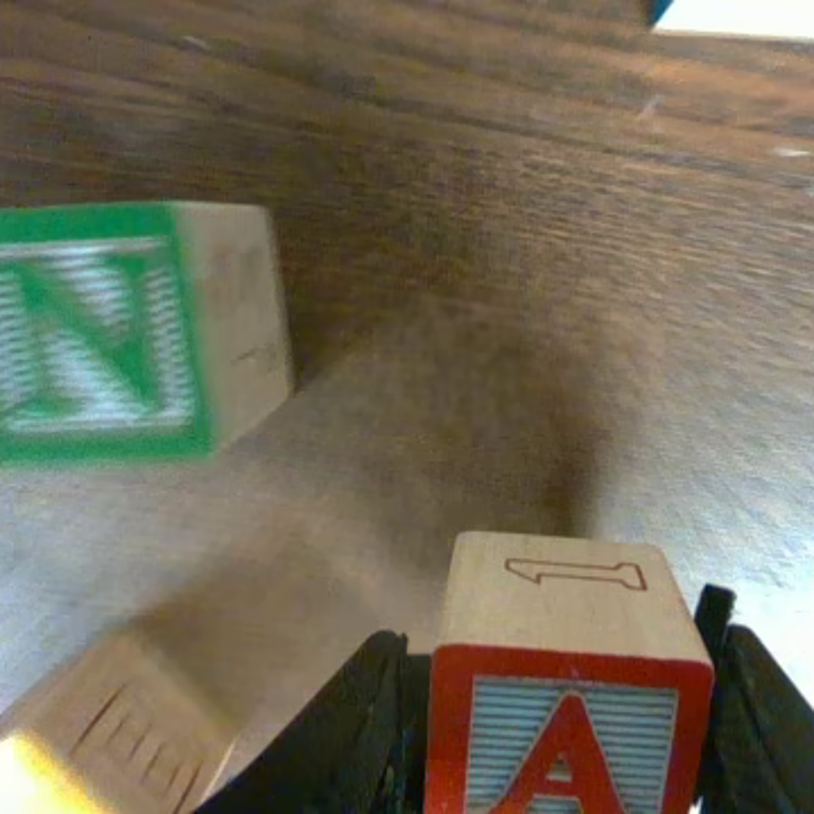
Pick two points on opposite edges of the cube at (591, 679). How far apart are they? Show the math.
Actual size ≈ 2.8 cm
Edge pixels: (432, 671), (712, 686)
Size in the image = √((712 − 432)² + (686 − 671)²) = 280 px
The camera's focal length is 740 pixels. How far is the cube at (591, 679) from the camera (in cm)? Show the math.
Depth = focal length × actual size ÷ size in the image = 740 × 2.8 ÷ 280 = 7.4 cm
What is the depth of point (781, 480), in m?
0.120
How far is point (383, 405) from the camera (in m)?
0.117
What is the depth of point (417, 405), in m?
0.117
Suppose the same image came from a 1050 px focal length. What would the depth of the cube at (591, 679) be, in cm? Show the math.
Depth = focal length × actual size ÷ size in the image = 1050 × 2.8 ÷ 280 = 10.5 cm
